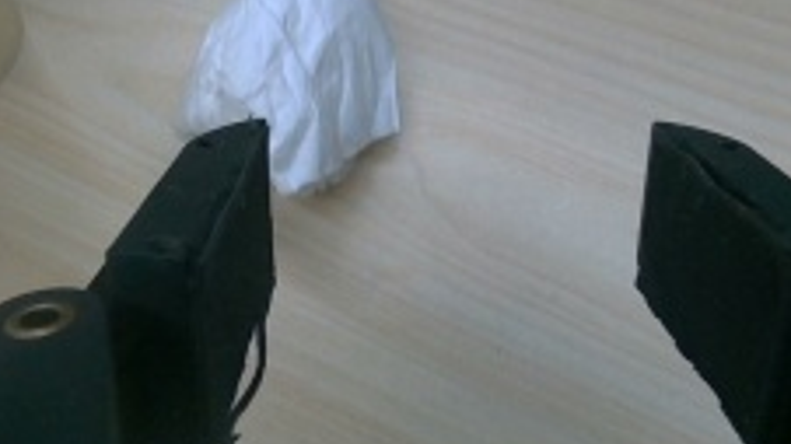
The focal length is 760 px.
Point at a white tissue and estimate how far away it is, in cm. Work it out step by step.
Location: (295, 64)
Edge pixels: (226, 11), (394, 132)
Span in pixels = √((394 − 226)² + (132 − 11)²) = 207 px
True span ≈ 5.3 cm
Depth = focal length × true span ÷ span in pixels = 760 × 5.3 ÷ 207 = 19.5 cm
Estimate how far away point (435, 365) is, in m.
0.181
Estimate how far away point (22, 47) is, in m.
0.227
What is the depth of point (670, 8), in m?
0.233
